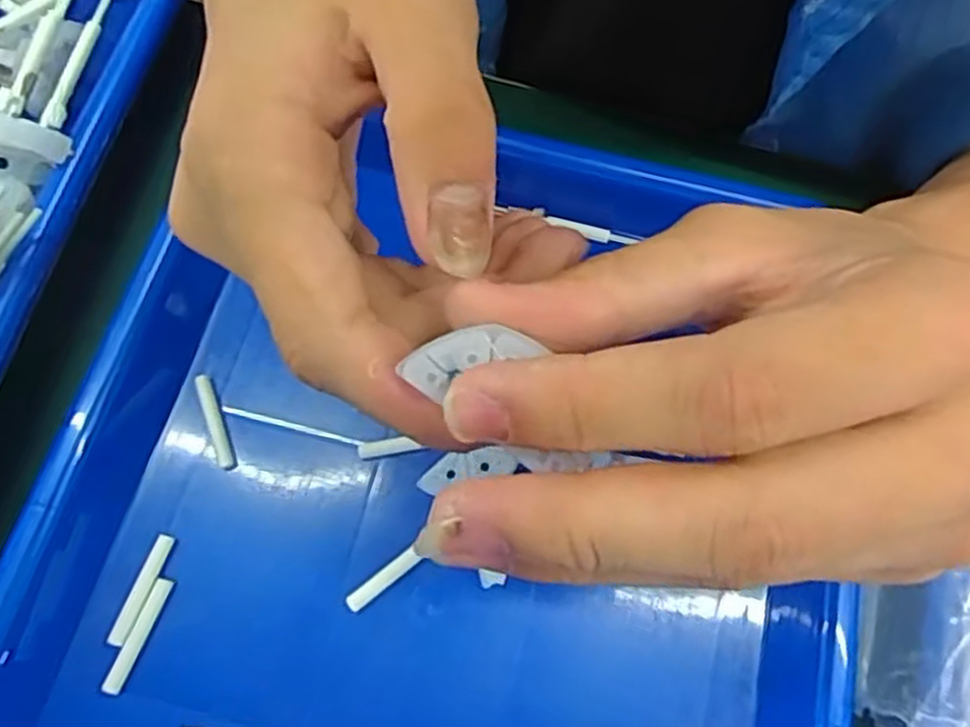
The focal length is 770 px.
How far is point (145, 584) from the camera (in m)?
0.244
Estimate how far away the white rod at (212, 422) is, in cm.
26.7
